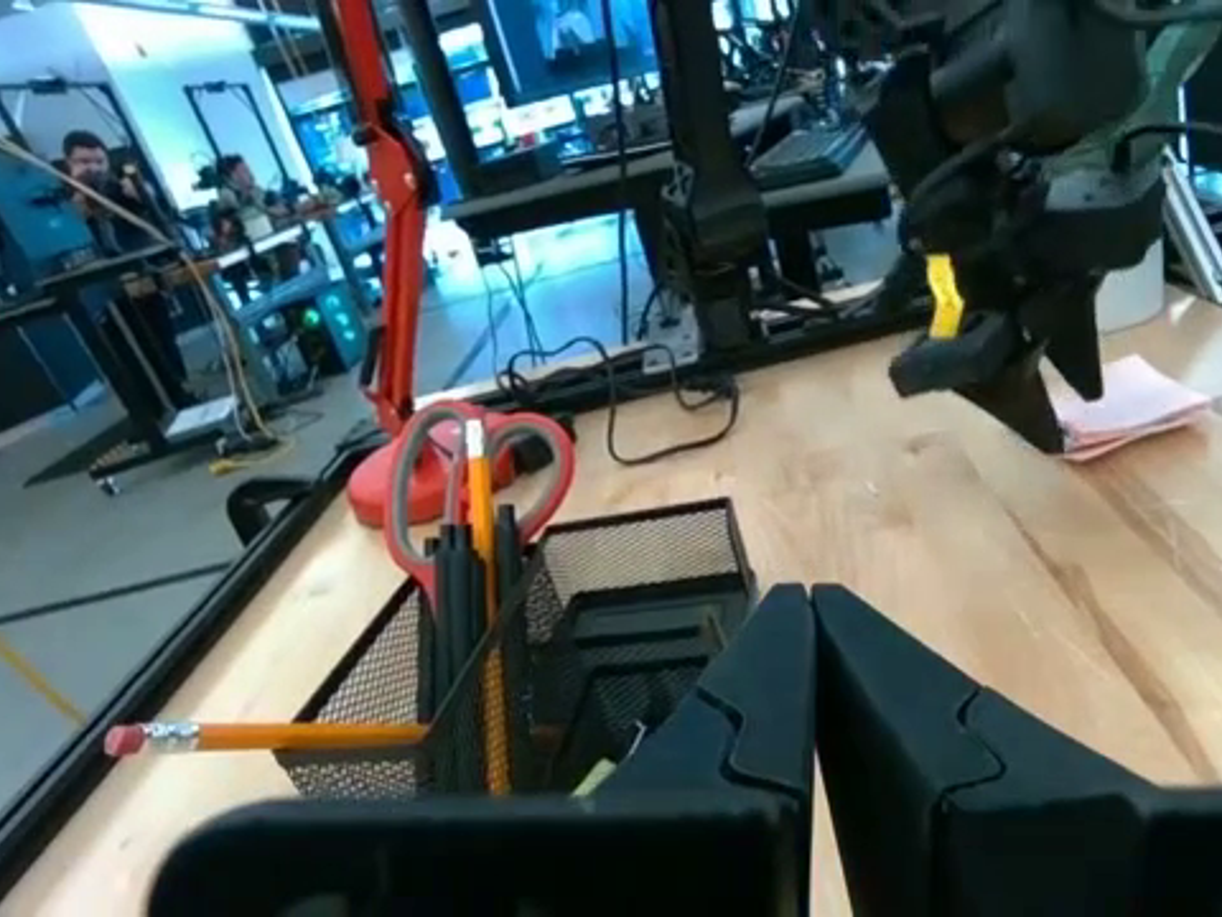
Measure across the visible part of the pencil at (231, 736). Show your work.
True size: about 8.8 cm
Edges: (105, 739), (423, 732)
Apparent size = sqrt((423 - 105)^2 + (739 - 732)^2) = 318 px
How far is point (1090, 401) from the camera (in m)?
0.462
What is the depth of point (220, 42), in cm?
419.4
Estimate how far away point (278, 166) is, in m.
4.244
